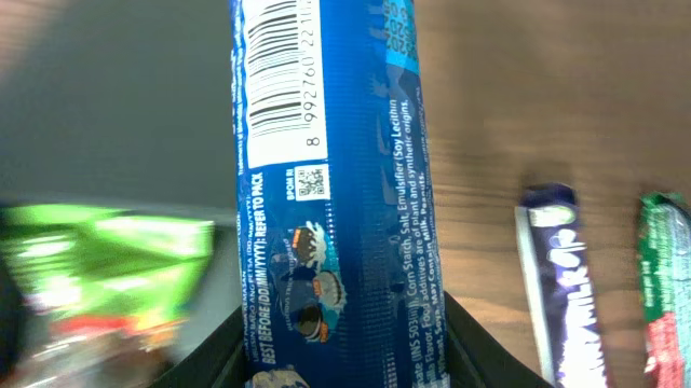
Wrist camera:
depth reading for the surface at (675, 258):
19 centimeters
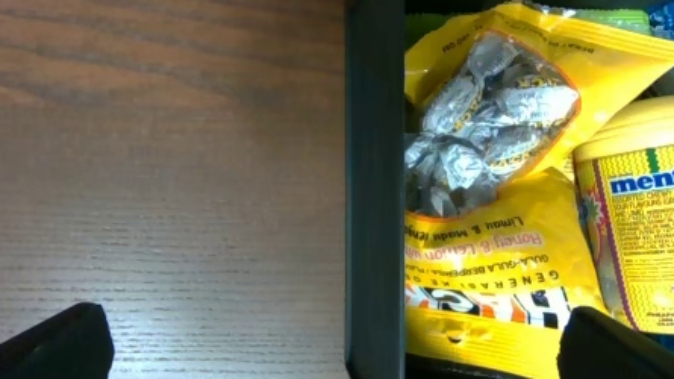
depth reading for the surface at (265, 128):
24 centimeters
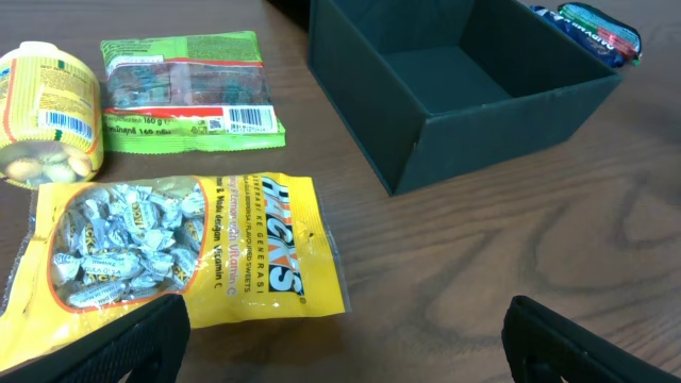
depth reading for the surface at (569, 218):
29 centimeters
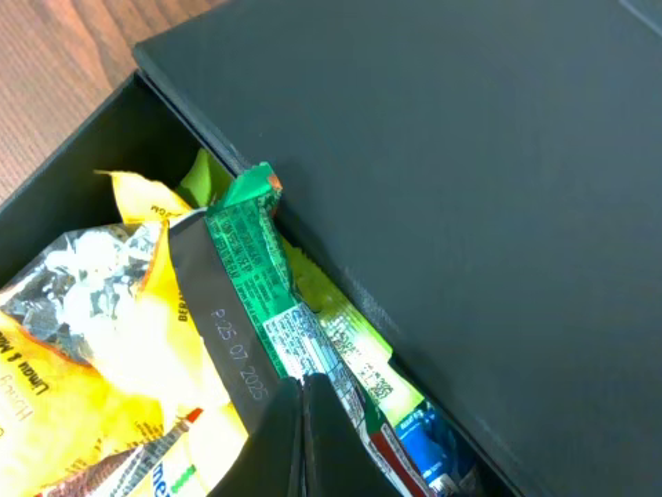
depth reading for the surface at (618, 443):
11 centimeters
